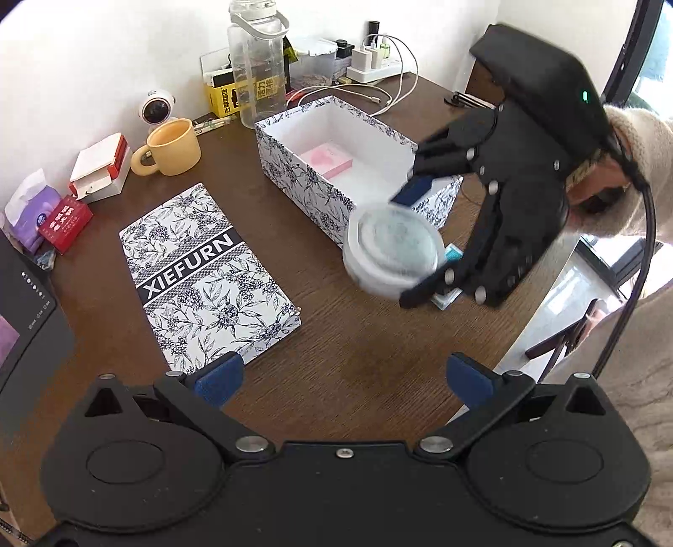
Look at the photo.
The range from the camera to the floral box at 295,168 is four hundred three millimetres.
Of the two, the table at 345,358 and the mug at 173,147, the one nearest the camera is the table.
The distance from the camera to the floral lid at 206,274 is three hundred fifty-nine millimetres.
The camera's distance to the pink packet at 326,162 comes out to four hundred ninety-nine millimetres.
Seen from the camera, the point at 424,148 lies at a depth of two hundred thirty-three millimetres.
